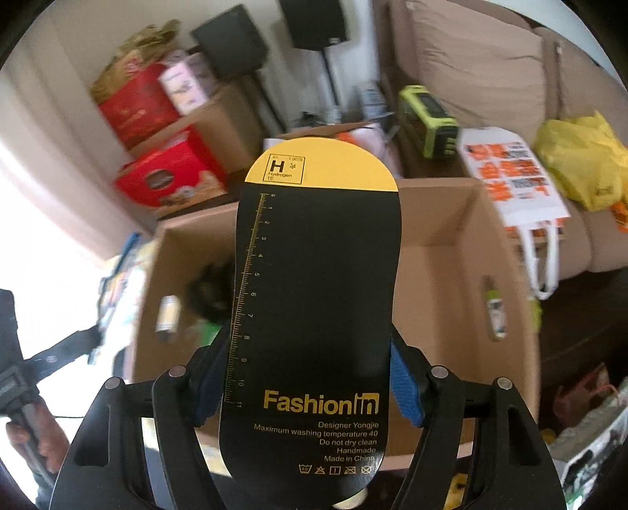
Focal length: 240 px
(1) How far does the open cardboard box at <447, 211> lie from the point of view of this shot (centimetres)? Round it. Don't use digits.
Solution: twenty-three centimetres
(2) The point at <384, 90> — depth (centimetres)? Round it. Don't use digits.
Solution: sixty-nine centimetres
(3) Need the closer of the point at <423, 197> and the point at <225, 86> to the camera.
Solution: the point at <423, 197>
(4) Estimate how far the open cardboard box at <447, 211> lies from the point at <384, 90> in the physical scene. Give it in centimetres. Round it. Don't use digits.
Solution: seventy-four centimetres
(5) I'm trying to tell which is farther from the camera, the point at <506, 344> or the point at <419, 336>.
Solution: the point at <419, 336>
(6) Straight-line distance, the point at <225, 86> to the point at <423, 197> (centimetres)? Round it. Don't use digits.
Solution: sixty-eight centimetres
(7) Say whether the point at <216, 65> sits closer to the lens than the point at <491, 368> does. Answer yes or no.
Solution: no
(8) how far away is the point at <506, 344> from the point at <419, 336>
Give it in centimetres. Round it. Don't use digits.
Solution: eleven centimetres
